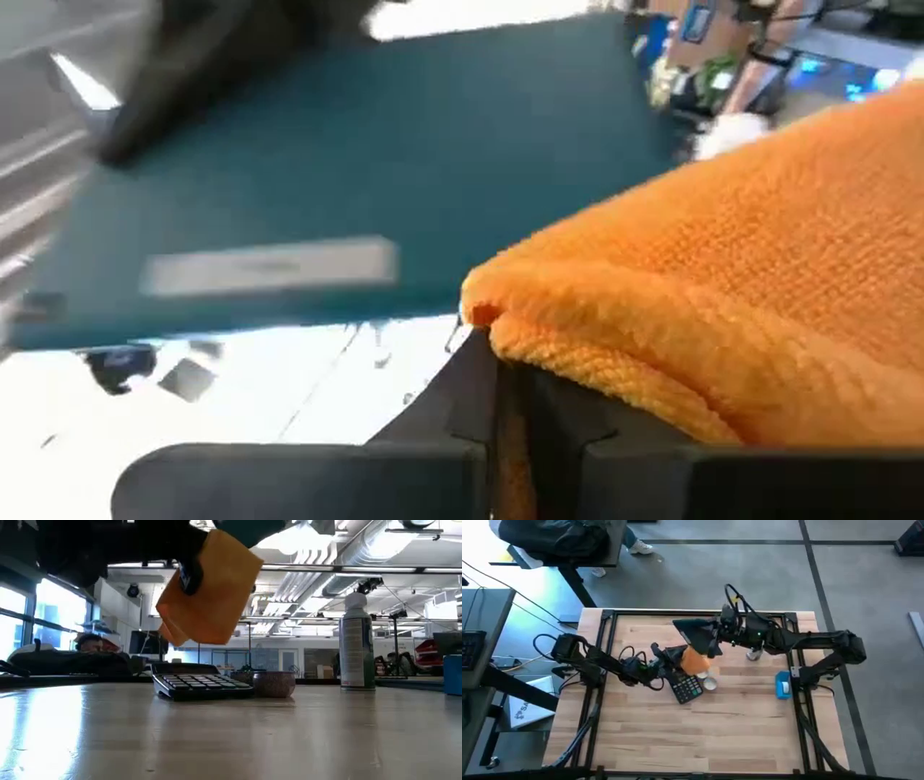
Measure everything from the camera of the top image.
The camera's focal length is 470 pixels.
depth to the spot at pixel column 261, row 330 (centimetres): 11.4
the spot at pixel column 672, row 315 to the panel at column 374, row 187 dist (centimetres): 8.6
depth to the spot at pixel column 672, row 315 (centimetres): 7.1
farther of the spot at pixel column 757, row 51 and the panel at column 374, row 187: spot at pixel column 757, row 51
the spot at pixel column 77, row 338 camera distance (centimetres): 11.7
far object the spot at pixel column 594, row 173 vs the spot at pixel column 714, row 373: spot at pixel column 594, row 173
distance camera to the spot at pixel column 705, row 388 (centimetres): 7.0
